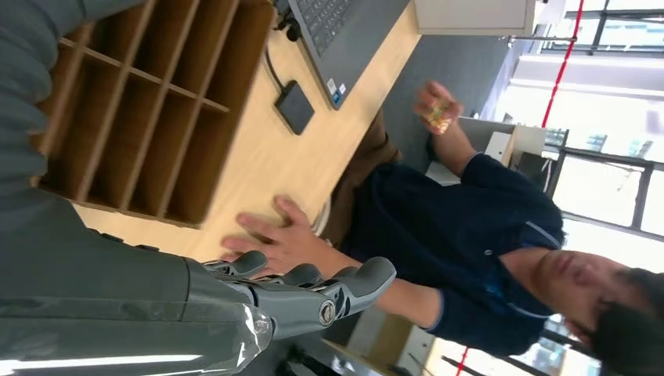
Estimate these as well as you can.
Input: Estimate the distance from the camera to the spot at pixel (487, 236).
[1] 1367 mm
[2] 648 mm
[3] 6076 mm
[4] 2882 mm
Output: 2
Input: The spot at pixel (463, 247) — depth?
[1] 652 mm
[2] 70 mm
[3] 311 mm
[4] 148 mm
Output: 1
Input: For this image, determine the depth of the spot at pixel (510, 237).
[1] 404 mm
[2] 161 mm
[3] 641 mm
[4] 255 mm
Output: 3
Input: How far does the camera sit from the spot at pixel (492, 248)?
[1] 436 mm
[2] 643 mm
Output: 2
